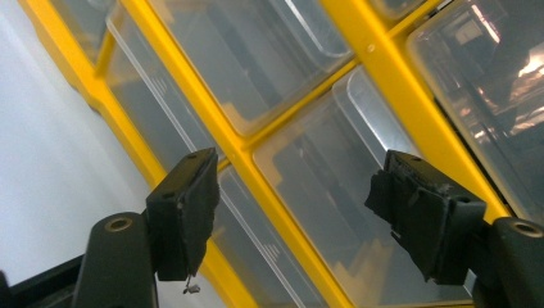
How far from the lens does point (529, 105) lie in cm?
9.1

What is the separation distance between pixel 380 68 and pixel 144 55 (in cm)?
13.9

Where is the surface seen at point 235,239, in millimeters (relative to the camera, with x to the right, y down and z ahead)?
(-27, 64, 209)

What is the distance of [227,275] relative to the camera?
0.225 meters

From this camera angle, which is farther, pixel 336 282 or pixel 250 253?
pixel 250 253

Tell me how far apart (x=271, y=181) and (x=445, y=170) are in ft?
0.289

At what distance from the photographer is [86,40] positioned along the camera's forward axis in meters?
0.221

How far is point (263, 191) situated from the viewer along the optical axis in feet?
0.536

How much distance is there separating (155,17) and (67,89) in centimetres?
12.6

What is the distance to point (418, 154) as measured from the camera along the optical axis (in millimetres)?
102

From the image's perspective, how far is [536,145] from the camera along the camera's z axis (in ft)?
0.305

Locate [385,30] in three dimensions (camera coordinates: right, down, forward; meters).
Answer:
(0.042, -0.045, 0.102)

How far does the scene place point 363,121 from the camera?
0.112m

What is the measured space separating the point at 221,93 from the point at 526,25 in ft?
0.427

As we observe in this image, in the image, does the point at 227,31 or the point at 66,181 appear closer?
the point at 227,31

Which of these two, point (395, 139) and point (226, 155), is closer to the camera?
point (395, 139)

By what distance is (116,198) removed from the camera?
220 millimetres
